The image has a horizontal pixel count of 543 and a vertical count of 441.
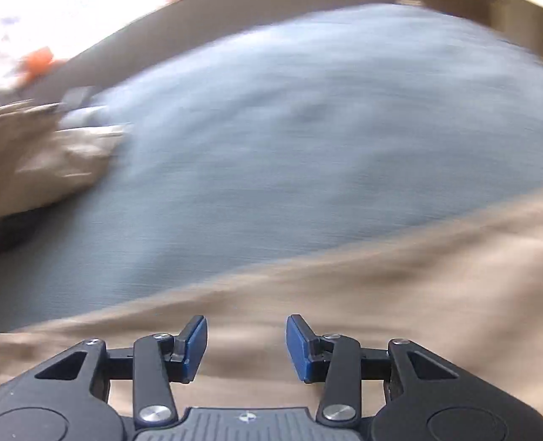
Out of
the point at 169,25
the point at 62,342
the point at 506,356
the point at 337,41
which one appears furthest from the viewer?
the point at 169,25

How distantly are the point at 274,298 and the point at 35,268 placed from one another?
33.9cm

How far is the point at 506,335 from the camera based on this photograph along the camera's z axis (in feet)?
0.482

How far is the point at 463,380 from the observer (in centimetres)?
6.0

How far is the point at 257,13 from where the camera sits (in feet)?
3.728

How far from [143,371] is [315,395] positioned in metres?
0.128

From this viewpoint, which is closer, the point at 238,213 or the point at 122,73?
the point at 238,213

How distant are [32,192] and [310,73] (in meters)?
0.434

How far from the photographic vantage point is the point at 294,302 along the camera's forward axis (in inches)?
8.13

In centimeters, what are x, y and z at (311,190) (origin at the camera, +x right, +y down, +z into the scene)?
(3.5, -2.6, 26.9)

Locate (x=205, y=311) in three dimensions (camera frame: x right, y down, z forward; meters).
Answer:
(-0.048, 0.066, 0.220)

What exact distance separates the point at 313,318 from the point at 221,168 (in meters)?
0.196

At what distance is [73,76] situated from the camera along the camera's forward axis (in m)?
1.176

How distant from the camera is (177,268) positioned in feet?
0.838

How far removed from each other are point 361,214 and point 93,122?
555mm

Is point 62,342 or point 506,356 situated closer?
point 506,356

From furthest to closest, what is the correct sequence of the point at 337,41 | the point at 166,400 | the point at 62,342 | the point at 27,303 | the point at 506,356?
1. the point at 337,41
2. the point at 27,303
3. the point at 62,342
4. the point at 506,356
5. the point at 166,400

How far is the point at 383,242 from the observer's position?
0.712 feet

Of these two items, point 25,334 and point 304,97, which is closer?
point 25,334

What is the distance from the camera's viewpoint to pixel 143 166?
38.9 centimetres

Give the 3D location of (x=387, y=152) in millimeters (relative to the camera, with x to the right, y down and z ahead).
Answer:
(108, -64, 274)

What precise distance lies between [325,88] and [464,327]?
0.329 m

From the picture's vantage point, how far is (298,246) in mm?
236
